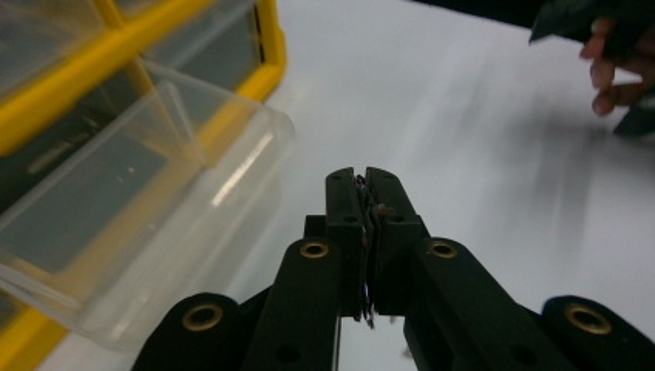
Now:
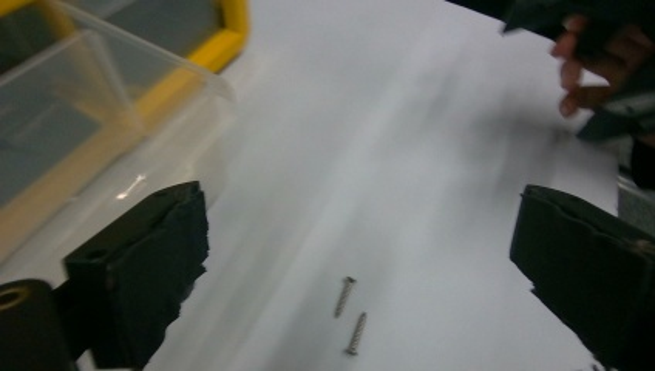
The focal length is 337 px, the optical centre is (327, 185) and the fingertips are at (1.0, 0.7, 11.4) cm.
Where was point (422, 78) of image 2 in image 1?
[451, 90]
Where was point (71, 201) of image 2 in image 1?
[147, 228]
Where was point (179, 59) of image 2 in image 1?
[236, 97]
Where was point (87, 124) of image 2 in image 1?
[155, 159]
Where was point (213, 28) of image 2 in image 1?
[256, 64]
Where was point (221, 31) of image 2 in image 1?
[262, 66]
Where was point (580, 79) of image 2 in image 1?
[613, 78]
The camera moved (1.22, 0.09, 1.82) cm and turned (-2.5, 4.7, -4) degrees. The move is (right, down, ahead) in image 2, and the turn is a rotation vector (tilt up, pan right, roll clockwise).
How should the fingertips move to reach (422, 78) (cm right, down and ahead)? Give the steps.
In image 1: (451, 90)
Lens distortion: small
With the camera's turn undone = (451, 90) rotated by (2.5, -4.7, 4) degrees = (428, 85)
Shift in y = 85 − 78 = 7 px, too small to triangulate
Estimated depth ≈ 31.7 cm
Right of the camera = (x − centre x) × depth / focal length = (422 − 327) × 31.7 / 337 = 8.9 cm
Down from the camera = (y − centre y) × depth / focal length = (78 − 185) × 31.7 / 337 = -10.1 cm
From the fingertips = (right, down, depth) − fingertips = (8.9, -10.1, 31.7) − (1.0, 0.7, 11.4) = (7.9, -10.8, 20.3) cm
Would the fingertips close on that exact spot? no
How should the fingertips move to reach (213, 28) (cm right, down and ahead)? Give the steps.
In image 1: (256, 64)
Lens distortion: small
With the camera's turn undone = (256, 64) rotated by (2.5, -4.7, 4) degrees = (235, 39)
Shift in x = 235 − 213 = 22 px
Pixels from centre = 235 − 327 = -92 px
Depth = (focal length × move right − pixels from centre × move ahead) / shift = (337 × 1.22 − (-92) × 1.82) / 22 = (411.14 − (-167.44)) / 22 = 578.58 / 22 = 26.3 cm
Right of the camera ≈ -9.0 cm
Down from the camera ≈ -12.4 cm
From the fingertips = (right, down, depth) − fingertips = (-9.0, -12.4, 26.3) − (1.0, 0.7, 11.4) = (-10.0, -13.1, 14.9) cm
Would the fingertips close on that exact spot? no
